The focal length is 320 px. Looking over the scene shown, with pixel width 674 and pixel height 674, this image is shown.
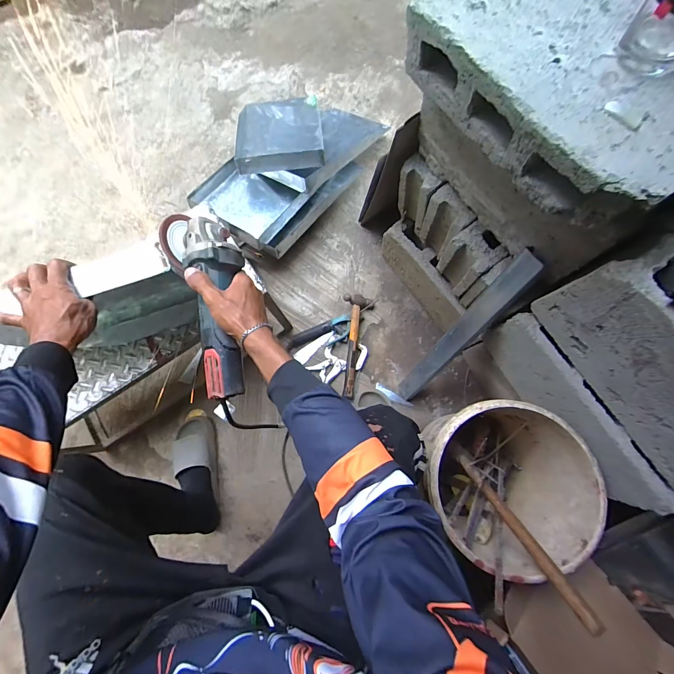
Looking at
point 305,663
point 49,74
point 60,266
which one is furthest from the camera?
point 49,74

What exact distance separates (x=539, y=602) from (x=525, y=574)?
0.160 metres

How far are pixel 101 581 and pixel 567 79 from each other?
0.835m

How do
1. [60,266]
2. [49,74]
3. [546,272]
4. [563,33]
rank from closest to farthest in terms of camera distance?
[563,33], [60,266], [546,272], [49,74]

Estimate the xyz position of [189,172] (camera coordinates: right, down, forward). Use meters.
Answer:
(-0.561, -0.628, 1.219)

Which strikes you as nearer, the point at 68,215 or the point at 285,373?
the point at 285,373

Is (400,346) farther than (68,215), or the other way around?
(68,215)

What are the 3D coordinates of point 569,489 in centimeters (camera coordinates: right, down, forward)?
(47.0, 30.9, 64.8)

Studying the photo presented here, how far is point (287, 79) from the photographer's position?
1.283m

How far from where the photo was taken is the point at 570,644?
0.637 meters

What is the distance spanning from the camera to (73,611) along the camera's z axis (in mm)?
411

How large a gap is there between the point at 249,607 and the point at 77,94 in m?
1.912

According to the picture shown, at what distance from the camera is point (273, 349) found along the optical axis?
1.334 ft

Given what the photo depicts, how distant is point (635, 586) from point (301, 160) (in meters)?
1.517

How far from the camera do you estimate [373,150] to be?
3.707 feet

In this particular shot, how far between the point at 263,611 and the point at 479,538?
1.606ft

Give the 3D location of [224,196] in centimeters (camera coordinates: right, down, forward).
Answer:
(-35.5, -44.3, 101.2)

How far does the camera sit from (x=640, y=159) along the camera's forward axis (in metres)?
0.316

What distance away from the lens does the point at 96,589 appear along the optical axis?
424 millimetres

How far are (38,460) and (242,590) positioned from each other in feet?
0.871

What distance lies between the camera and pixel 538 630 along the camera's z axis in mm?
633

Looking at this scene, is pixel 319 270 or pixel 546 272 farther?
pixel 319 270

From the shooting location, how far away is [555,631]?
25.44 inches
